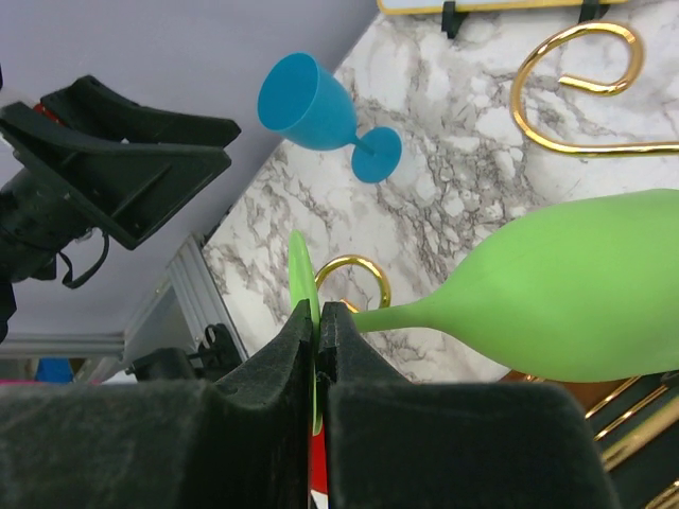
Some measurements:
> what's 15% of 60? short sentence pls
15% of 60 is 9.
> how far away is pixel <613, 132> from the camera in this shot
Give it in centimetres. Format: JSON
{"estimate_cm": 37.4}
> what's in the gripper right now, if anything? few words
the stem of a green goblet
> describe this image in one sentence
A wrist-camera view of black gripper jaws closed on a green item above a marble-patterned surface with a blue goblet and curled gold metal pieces, with another black gripper at the left.
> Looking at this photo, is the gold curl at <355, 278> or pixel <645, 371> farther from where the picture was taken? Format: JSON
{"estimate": "gold curl at <355, 278>"}
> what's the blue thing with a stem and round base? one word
Goblet
